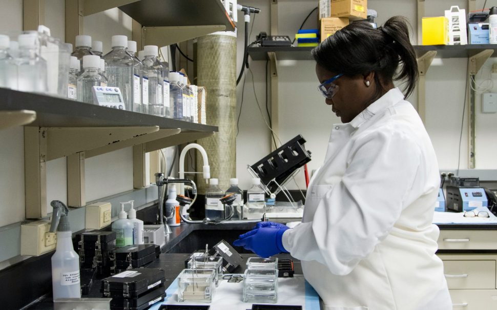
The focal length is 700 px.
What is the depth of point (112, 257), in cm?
184.9
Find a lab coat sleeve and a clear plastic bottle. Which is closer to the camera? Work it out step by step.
Lab coat sleeve: at (359, 203), depth ≈ 153.5 cm
Clear plastic bottle: at (120, 69), depth ≈ 175.5 cm
Compare the depths: 153.5 < 175.5
Answer: lab coat sleeve
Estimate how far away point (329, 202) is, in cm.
158.7
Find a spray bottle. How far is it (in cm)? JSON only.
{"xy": [64, 256], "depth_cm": 160.9}
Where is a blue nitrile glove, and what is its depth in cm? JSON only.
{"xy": [263, 241], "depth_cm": 186.0}
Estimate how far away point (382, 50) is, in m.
1.714
